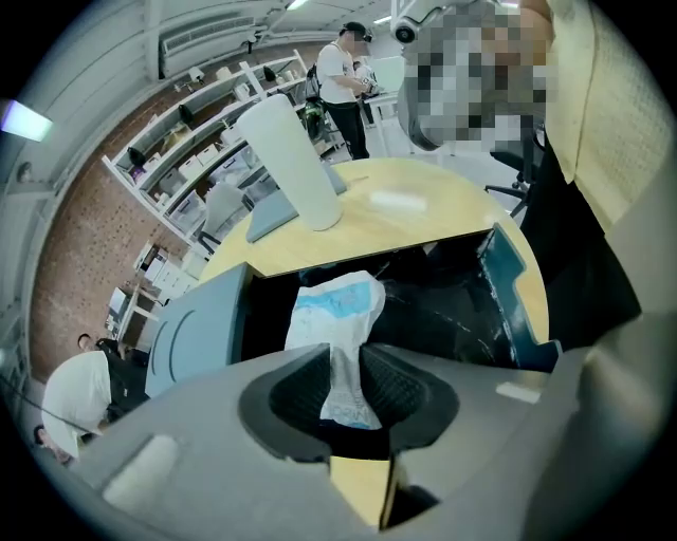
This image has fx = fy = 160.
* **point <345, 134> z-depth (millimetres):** 1378
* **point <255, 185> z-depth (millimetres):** 1921
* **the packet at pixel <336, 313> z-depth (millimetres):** 115
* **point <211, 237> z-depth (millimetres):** 1078
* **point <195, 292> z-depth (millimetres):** 155
